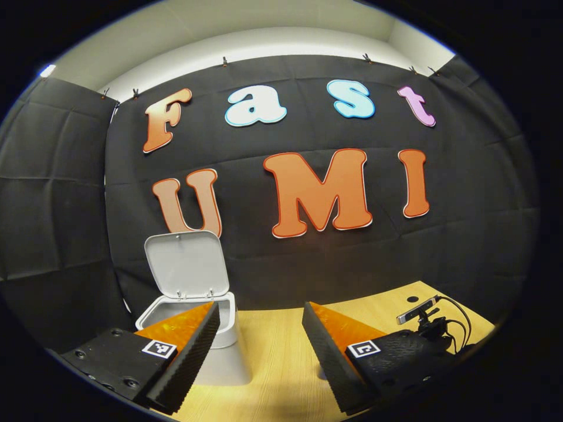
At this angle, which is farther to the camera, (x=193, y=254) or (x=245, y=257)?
(x=245, y=257)

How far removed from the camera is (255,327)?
642mm

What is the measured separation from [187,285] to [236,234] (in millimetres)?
322

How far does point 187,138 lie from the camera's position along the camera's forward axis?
2.332 feet

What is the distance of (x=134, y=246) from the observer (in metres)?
0.68

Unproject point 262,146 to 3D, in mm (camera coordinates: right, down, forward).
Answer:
(-70, -291, 699)

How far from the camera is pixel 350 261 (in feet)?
2.36

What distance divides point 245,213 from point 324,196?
0.31 metres

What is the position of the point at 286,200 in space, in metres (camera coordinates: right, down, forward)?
(0.019, -0.046, 0.695)

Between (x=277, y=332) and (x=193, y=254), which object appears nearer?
(x=193, y=254)

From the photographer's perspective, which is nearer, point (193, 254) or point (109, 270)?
point (193, 254)

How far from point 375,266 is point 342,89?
2.919 ft

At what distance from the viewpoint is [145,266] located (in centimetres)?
69.1

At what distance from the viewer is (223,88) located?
0.70 metres

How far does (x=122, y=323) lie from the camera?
0.51 meters

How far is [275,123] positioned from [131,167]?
2.482 ft

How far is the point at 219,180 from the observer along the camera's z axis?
2.326 ft

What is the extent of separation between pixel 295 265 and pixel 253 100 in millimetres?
831

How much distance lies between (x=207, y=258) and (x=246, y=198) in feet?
1.07

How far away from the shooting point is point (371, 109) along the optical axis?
0.64 m

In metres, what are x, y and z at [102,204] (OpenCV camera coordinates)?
(-0.899, -0.045, 0.625)
